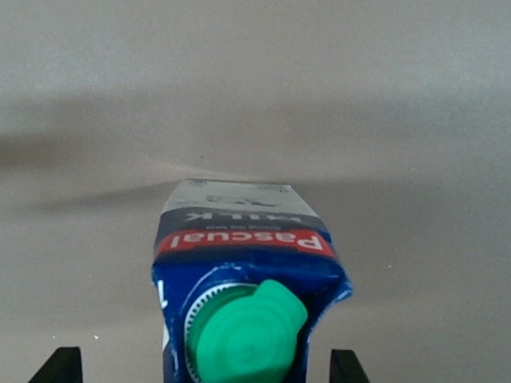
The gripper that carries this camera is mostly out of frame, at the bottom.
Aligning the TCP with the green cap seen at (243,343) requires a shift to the right.
